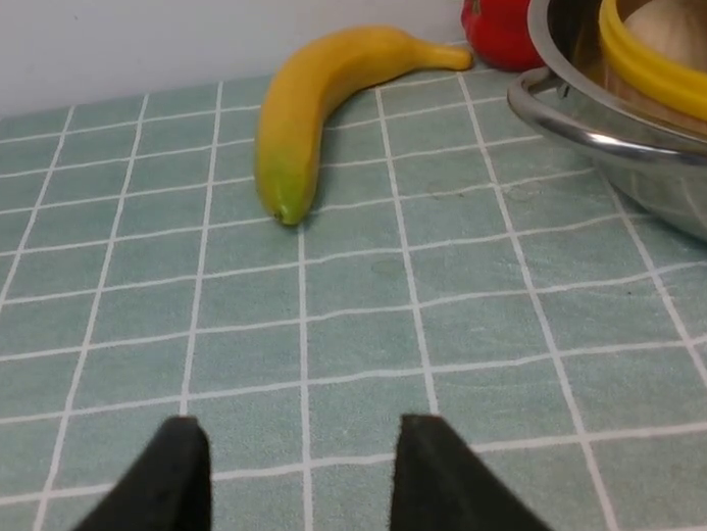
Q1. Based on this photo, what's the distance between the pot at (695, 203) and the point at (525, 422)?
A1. 10.6 cm

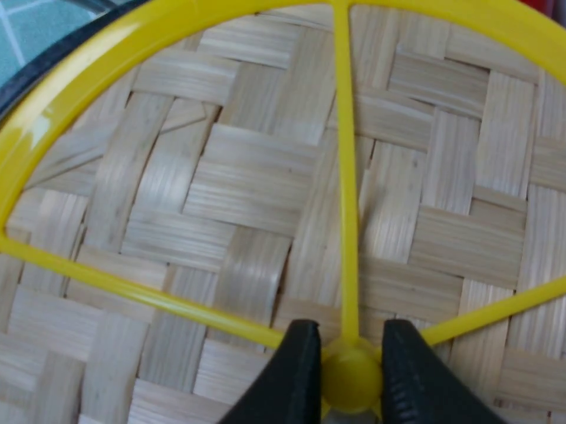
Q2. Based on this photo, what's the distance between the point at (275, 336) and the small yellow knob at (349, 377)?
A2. 2.2 cm

